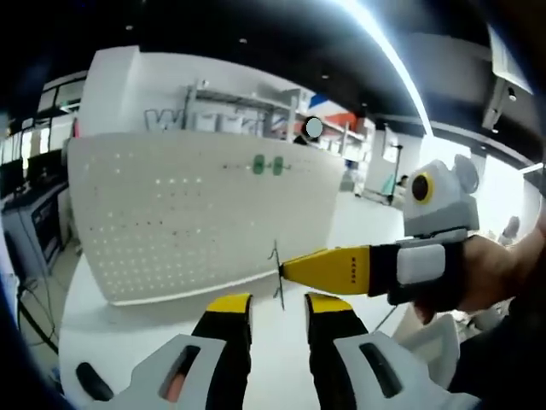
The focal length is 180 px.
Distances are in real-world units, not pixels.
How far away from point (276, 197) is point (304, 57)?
2.955m

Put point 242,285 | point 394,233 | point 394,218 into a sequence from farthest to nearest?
point 394,218 > point 394,233 > point 242,285

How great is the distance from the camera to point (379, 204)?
174.2cm

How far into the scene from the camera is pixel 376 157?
4534 millimetres

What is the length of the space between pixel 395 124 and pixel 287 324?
5.704 m

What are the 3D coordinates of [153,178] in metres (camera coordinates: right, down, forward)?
(-0.211, -0.053, 0.257)

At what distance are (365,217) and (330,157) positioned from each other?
2.931 feet

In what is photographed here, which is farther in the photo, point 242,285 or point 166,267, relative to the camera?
point 242,285

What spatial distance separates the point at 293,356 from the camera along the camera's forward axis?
267 millimetres

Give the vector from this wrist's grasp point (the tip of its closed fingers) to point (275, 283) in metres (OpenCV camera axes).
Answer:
(0.003, 0.159, 0.360)

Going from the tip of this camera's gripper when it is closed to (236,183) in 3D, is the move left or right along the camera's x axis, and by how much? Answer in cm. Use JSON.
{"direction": "left", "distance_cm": 7.7}

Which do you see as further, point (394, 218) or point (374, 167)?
point (374, 167)

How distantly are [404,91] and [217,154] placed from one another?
404.3 cm

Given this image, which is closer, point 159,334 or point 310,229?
point 159,334

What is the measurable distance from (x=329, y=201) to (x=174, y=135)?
0.482m

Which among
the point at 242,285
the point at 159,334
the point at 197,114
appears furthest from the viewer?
the point at 197,114

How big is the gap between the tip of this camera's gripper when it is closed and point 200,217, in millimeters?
260

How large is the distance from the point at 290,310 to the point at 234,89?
120.11 inches

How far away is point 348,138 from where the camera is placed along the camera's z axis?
3845mm

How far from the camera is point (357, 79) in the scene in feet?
8.217

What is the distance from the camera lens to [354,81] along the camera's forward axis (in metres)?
2.583

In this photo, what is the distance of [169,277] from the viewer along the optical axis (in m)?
0.331

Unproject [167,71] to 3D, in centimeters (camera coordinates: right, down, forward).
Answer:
(-157.5, -199.7, 170.7)

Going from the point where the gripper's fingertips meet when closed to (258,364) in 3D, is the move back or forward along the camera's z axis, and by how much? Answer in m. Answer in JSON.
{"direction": "forward", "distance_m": 0.119}

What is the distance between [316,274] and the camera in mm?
89

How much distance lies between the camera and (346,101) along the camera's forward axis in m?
3.458

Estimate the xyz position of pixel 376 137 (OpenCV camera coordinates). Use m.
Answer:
(3.012, -2.144, 4.528)
